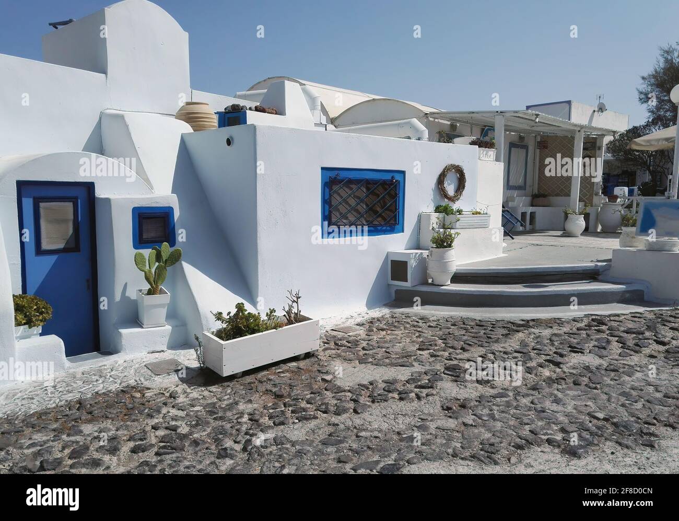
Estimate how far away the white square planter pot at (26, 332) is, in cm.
554.7
